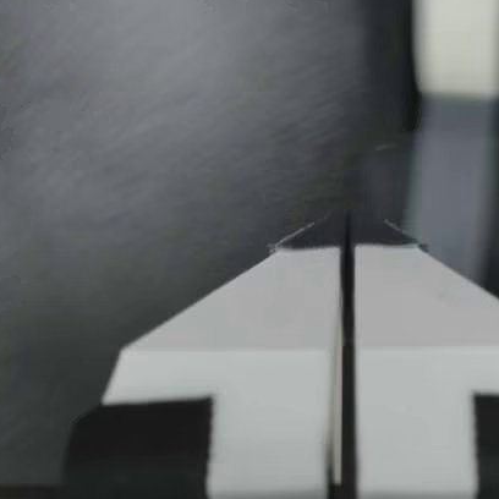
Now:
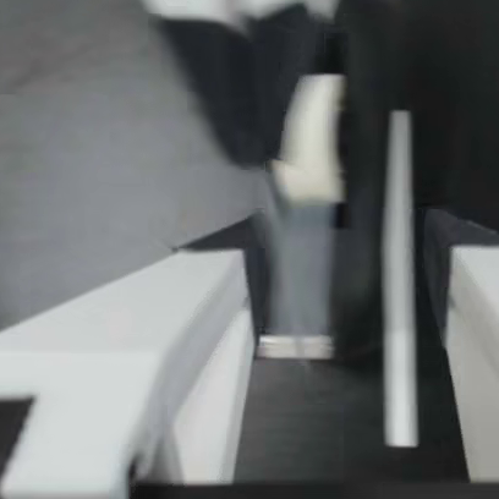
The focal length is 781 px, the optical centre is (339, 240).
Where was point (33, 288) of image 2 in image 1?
[43, 156]
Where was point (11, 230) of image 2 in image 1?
[8, 75]
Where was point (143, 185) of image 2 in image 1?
[185, 28]
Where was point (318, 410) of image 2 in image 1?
hidden
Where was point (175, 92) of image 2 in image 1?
out of view
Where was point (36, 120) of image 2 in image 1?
out of view
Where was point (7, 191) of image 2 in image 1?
out of view
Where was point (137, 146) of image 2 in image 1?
out of view
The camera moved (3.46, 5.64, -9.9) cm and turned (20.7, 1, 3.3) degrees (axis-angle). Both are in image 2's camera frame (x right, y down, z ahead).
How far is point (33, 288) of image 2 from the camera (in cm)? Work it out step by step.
In image 1: (43, 156)
Lens distortion: small
Without the rotation = (43, 156) rotated by (-20.7, -1, -3.3) degrees = (21, 462)
Parallax in y = 462 - 288 = 174 px
Pixels from centre = 462 - 240 = 222 px
Depth = (focal length * move down - pixels from centre * move ahead) / parallax = (781 * 5.64 - 222 * (-9.9)) / 174 = (4404.84 - (-2197.8)) / 174 = 6602.64 / 174 = 37.9 cm
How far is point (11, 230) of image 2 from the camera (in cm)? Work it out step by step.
In image 1: (8, 75)
Lens distortion: small
Without the rotation = (8, 75) rotated by (-20.7, -1, -3.3) degrees = (-7, 380)
Parallax in y = 380 - 230 = 150 px
Pixels from centre = 380 - 240 = 140 px
Depth = (focal length * move down - pixels from centre * move ahead) / parallax = (781 * 5.64 - 140 * (-9.9)) / 150 = (4404.84 - (-1386)) / 150 = 5790.84 / 150 = 38.6 cm
